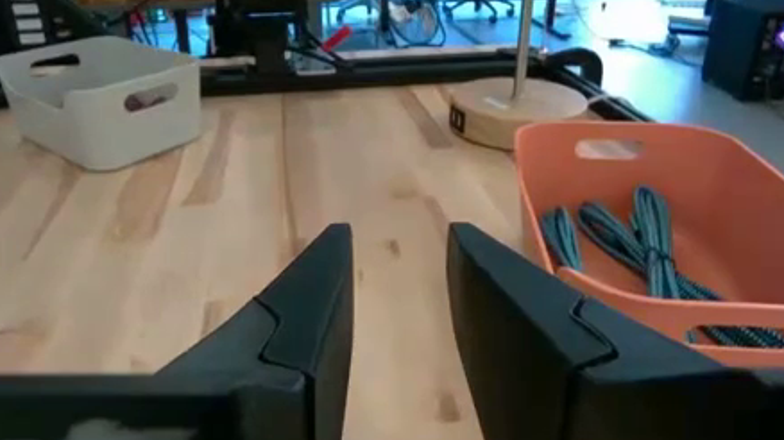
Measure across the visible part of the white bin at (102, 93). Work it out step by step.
True span ≈ 18.7 cm
Opposite edges: (16, 119), (199, 86)
Span in the image = sqrt((199 - 16)^2 + (119 - 86)^2) = 186 px
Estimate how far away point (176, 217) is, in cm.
46.0
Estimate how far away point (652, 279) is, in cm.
33.4
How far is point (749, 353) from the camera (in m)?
0.257
